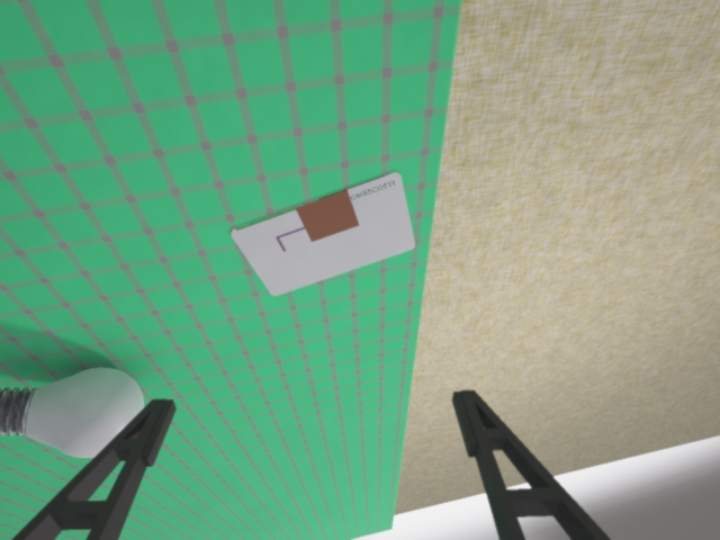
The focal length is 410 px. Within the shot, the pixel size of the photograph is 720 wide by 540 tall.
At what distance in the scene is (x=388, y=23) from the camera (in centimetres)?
14.6

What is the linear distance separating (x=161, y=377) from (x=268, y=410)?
9.6 centimetres

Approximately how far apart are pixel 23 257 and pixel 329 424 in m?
0.276

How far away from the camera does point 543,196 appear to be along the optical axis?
1.349m

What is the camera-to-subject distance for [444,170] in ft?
3.885

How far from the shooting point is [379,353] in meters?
0.307

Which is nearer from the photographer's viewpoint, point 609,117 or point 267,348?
point 267,348

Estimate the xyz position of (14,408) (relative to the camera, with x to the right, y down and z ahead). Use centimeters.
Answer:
(-18.3, 7.4, 21.2)

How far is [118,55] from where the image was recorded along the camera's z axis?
0.134 m

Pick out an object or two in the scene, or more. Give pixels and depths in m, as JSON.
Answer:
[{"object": "card", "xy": [329, 235], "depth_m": 0.211}, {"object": "bulb", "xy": [60, 411], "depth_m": 0.212}]

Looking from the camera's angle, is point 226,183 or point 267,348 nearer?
point 226,183

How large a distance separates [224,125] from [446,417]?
2.640m

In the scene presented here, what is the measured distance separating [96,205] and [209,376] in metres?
0.149

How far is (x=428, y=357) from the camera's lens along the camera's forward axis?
1947mm

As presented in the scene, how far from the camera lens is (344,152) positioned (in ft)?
0.588

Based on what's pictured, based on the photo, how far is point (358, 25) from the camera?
0.144m

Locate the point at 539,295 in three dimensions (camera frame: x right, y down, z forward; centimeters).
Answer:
(76.0, 10.9, 177.1)

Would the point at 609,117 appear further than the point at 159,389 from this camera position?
Yes
